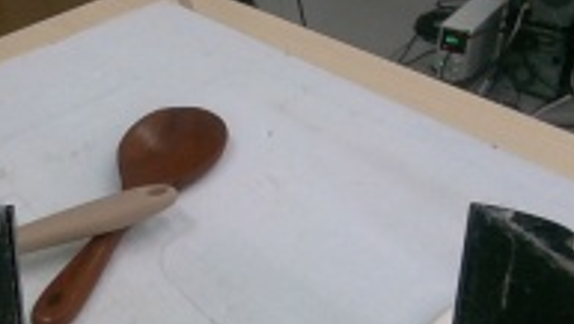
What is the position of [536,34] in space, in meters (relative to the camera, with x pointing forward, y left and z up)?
(1.657, -0.565, 0.292)

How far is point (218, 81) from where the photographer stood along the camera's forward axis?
21.29 inches

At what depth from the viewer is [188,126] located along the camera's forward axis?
46.3cm

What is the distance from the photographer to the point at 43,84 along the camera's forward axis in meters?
0.552

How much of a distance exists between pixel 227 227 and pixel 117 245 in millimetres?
68

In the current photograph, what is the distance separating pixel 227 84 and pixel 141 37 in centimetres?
13.5

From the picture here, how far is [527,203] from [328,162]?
0.122 meters

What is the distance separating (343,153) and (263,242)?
0.103 metres

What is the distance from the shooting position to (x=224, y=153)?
459mm

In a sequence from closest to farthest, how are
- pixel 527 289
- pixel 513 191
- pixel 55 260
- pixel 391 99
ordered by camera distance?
pixel 527 289 → pixel 55 260 → pixel 513 191 → pixel 391 99

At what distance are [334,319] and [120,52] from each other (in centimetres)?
36.4

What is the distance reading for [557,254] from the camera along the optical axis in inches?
3.45

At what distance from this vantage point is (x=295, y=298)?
1.138 feet

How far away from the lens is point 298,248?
1.244 feet

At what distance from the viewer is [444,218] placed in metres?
0.398

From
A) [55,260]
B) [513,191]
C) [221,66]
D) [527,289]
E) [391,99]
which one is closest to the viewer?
[527,289]

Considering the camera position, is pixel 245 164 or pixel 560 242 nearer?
pixel 560 242

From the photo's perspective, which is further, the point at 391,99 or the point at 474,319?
the point at 391,99

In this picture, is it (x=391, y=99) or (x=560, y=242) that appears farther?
(x=391, y=99)

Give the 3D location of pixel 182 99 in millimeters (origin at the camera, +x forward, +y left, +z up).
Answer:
(519, 85, 50)

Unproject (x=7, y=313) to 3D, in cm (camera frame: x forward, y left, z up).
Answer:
(9.2, 4.3, -2.3)

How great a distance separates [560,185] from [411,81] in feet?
0.565

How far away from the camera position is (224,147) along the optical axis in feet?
1.466
